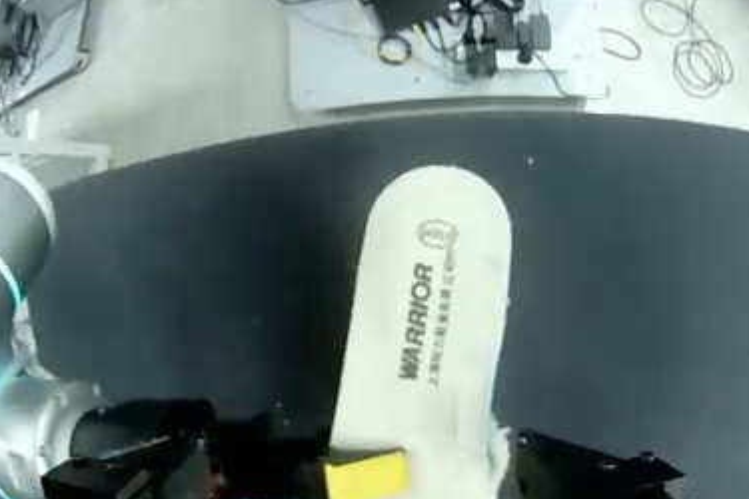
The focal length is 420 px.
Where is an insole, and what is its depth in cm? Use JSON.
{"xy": [420, 384], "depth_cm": 18.5}
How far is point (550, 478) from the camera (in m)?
0.079
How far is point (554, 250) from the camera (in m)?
0.305
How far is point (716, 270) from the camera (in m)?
0.264
